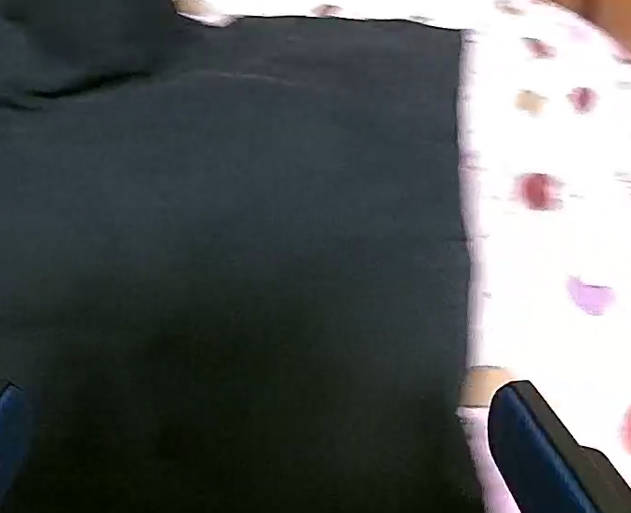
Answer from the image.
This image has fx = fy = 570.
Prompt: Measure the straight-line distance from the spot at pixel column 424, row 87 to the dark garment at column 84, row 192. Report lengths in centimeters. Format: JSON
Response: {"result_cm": 13.8}

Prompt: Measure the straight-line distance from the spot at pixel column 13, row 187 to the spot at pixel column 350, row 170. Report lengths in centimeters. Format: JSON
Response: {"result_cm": 13.6}

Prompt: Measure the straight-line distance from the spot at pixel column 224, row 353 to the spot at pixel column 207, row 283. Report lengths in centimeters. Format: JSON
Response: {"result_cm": 2.6}

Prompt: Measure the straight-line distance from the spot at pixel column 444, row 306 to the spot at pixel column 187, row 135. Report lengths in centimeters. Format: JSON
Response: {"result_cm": 11.9}

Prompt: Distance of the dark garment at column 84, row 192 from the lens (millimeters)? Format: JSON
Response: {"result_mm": 206}

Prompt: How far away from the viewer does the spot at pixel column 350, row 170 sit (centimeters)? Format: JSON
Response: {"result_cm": 19.7}

